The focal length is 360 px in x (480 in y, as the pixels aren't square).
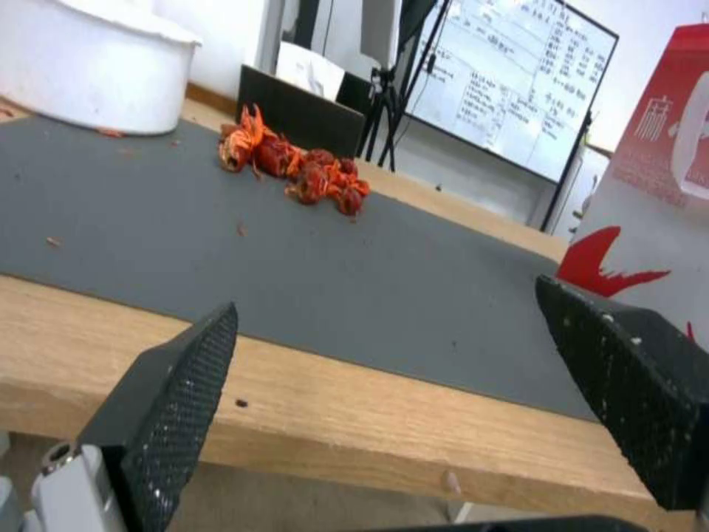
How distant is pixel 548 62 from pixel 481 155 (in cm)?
68.2

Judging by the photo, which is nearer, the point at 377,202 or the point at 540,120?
the point at 377,202

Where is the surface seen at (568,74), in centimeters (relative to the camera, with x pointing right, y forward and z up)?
(161.0, 269.4, 110.4)

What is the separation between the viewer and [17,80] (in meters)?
0.338

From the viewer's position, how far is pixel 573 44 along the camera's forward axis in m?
2.622

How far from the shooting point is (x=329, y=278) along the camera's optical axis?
1.016ft

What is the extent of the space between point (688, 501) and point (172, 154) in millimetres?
447

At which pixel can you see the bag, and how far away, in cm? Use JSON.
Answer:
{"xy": [650, 185], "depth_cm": 44.7}

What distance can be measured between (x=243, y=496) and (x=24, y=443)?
21.75 inches

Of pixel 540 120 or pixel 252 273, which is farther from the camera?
pixel 540 120

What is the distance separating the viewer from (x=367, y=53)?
1.509 meters

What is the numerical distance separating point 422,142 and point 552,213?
1.272 metres

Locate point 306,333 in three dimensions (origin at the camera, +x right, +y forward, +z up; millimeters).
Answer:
(-31, 240, -32)

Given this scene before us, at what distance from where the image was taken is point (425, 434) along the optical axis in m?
0.207

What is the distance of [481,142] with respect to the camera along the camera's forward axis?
2735 millimetres

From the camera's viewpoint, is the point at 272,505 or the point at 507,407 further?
the point at 272,505

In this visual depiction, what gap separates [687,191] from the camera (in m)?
0.403

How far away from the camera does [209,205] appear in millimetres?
337
